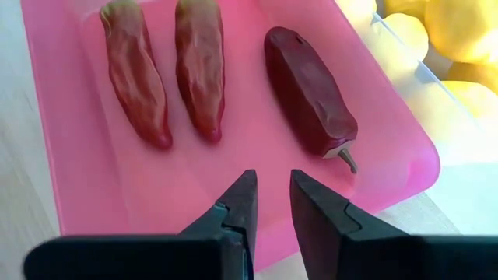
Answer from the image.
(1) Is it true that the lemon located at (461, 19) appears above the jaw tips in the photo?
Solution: Yes.
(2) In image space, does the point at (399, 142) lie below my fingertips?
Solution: No.
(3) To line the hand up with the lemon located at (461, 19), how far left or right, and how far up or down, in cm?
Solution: 13.8cm to the right and 7.2cm up, then it's aligned.
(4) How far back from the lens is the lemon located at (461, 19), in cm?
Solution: 17.6cm.
